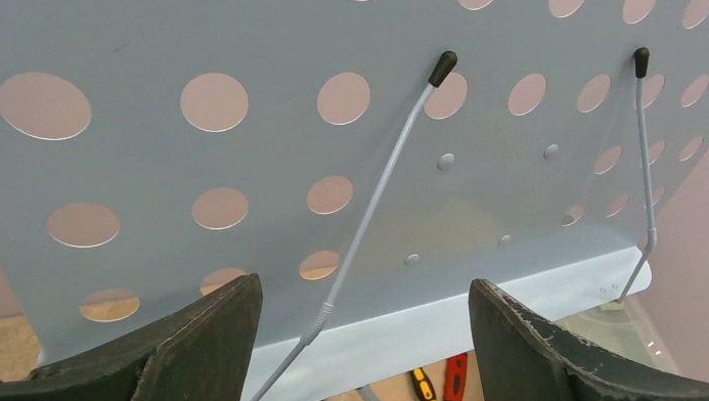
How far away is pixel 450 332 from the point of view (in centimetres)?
26.7

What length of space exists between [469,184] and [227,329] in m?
0.138

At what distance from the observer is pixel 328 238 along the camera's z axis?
0.659ft

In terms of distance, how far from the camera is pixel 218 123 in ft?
0.477

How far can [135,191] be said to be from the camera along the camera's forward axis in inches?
5.91

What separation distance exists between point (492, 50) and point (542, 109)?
49 mm

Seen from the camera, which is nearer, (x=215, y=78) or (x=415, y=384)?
(x=215, y=78)

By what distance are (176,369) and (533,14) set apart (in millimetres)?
164

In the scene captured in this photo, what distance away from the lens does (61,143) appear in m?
0.132

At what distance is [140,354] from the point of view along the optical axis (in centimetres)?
8.2

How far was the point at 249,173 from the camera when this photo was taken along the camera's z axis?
0.533 feet

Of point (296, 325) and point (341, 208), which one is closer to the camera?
point (341, 208)

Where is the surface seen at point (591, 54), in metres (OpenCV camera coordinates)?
(0.104, -0.064, 0.187)

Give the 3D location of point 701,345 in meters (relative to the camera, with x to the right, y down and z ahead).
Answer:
(0.610, 0.254, 0.720)

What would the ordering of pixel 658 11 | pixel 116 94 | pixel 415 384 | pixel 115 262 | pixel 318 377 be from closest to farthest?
pixel 116 94 < pixel 115 262 < pixel 658 11 < pixel 318 377 < pixel 415 384

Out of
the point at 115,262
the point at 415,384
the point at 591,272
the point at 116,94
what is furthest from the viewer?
the point at 415,384

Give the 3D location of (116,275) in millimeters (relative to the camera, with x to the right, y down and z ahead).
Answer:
(-88, 28, 169)

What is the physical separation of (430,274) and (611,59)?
0.468 ft

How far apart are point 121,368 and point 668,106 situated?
282mm

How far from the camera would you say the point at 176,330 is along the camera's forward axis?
0.095m

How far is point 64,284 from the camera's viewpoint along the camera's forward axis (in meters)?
0.163

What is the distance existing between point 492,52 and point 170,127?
11.8cm

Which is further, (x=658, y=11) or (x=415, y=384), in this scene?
(x=415, y=384)
